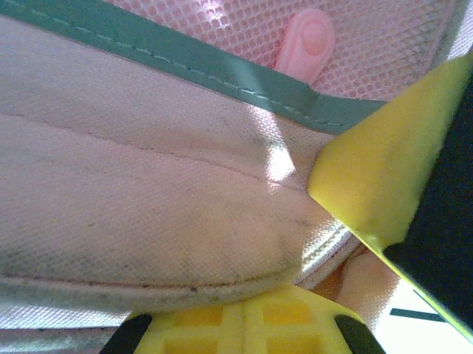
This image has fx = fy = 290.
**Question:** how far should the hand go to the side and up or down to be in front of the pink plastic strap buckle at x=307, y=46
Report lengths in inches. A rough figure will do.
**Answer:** 1 inch right, 3 inches up

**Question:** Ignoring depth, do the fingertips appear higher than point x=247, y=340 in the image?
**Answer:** Yes

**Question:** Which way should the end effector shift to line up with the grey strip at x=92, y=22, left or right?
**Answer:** Left

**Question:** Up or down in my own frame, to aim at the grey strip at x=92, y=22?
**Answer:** Up

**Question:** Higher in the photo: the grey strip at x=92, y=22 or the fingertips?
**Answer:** The grey strip at x=92, y=22

